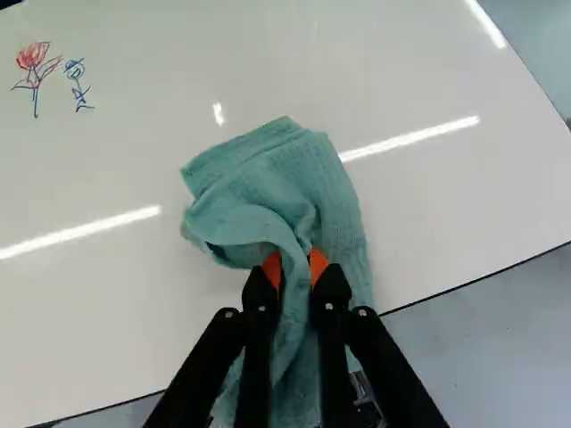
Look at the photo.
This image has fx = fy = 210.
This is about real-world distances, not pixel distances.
The estimated distance from the point at 114,319 to the point at 461,48 is 19.9 in.
As far as I can tell, the point at 499,382 is 33.2 in from the camera.
The point at 80,105 and the point at 499,382 are 59.0 in apart.
